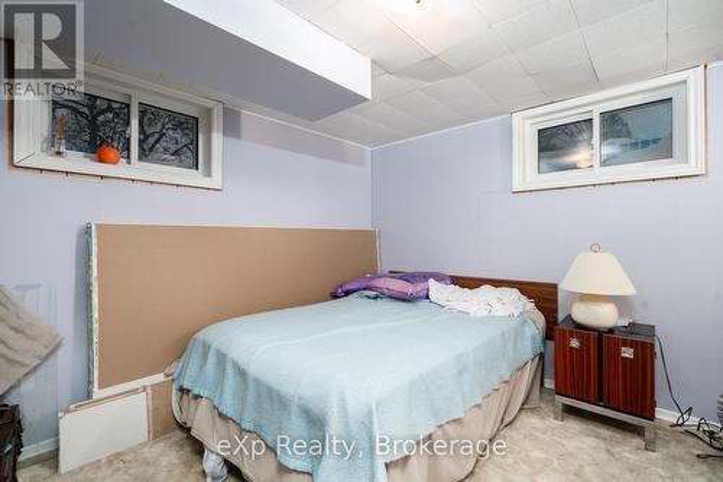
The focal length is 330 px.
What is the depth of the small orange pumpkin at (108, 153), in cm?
218.8
